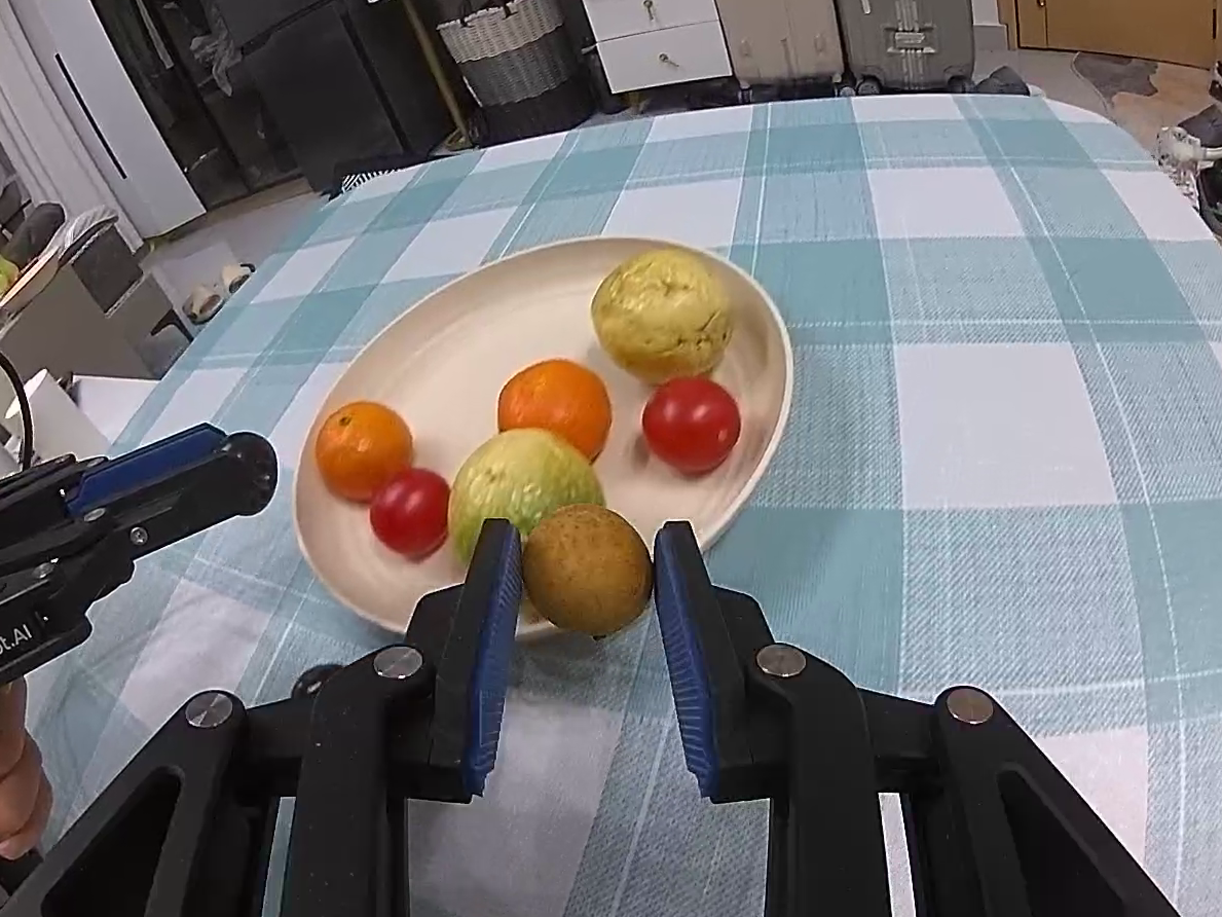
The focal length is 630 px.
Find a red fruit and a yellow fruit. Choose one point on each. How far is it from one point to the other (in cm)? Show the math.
Red fruit: pixel (689, 423), depth ≈ 21.0 cm
Yellow fruit: pixel (586, 566), depth ≈ 12.4 cm
Difference in the image plane ≈ 4.2 cm
Depth difference = 21.0 − 12.4 = 8.6 cm
Straight-line distance = √(difference in the image plane² + depth difference²) = √(4.2² + 8.6²) = 9.6 cm
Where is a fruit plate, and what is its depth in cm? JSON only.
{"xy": [443, 362], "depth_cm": 31.7}
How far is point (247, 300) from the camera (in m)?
0.500
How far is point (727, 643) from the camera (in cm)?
8.4
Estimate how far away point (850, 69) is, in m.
1.538
